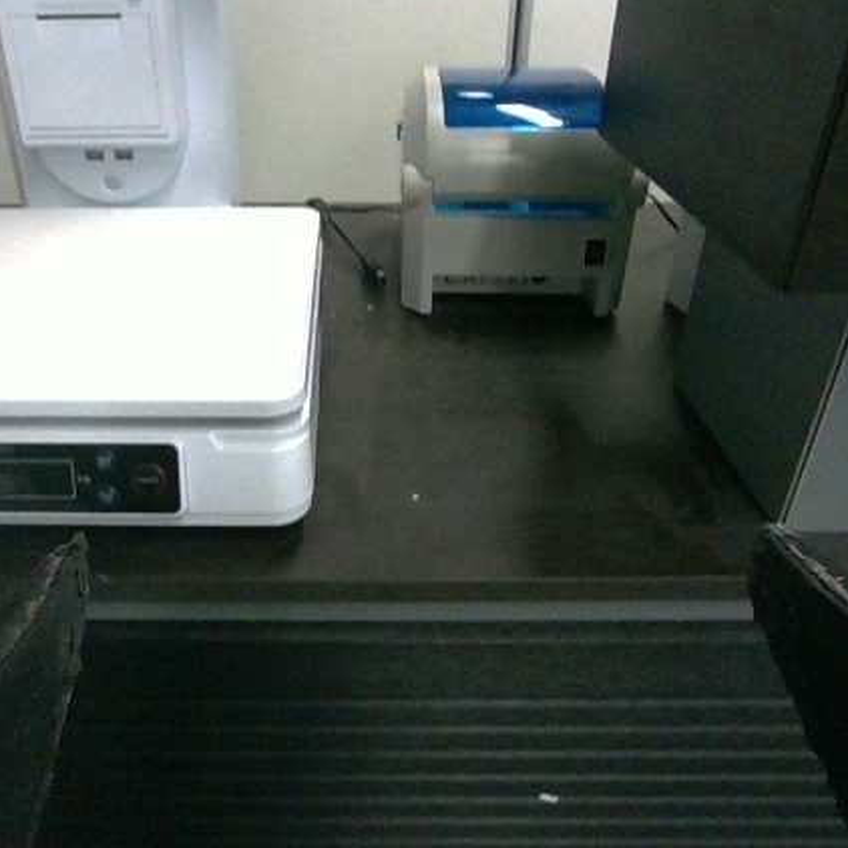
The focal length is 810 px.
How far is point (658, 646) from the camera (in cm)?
43.3
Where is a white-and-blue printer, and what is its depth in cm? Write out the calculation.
Location: (523, 203)
Endpoints: (401, 190), (647, 193)
Apparent size = √((647 - 401)² + (193 - 190)²) = 246 px
Actual size ≈ 18.7 cm
Distance = focal length · actual size / apparent size = 810 · 18.7 / 246 = 61.6 cm
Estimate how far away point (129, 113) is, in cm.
62.7
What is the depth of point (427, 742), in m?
0.450
